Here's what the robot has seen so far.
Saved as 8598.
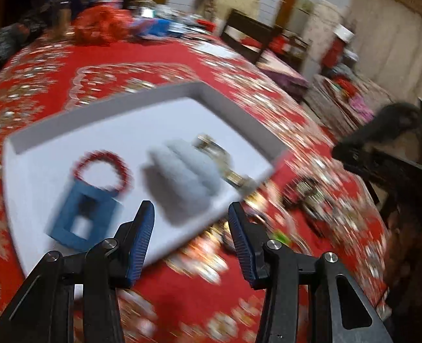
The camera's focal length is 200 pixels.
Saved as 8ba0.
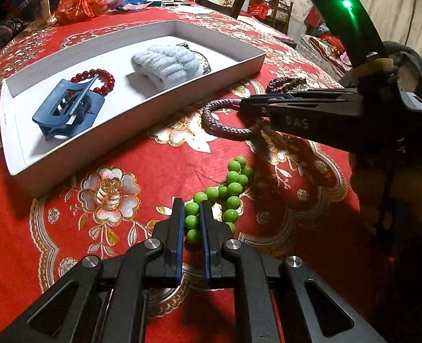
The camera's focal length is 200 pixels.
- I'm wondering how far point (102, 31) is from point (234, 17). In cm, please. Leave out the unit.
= 57.2
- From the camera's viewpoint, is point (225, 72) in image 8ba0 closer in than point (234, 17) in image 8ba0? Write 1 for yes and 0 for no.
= 1
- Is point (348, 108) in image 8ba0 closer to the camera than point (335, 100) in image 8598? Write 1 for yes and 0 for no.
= 1
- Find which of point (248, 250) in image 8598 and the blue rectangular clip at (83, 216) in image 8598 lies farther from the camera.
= blue rectangular clip at (83, 216) in image 8598
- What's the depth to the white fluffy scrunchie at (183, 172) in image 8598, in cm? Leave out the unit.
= 19.4
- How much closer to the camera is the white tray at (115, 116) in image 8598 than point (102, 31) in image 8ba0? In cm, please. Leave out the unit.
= 6.6
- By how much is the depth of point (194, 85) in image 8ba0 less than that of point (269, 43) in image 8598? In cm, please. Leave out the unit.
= 48.5
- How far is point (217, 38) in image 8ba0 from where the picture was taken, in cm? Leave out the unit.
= 29.7
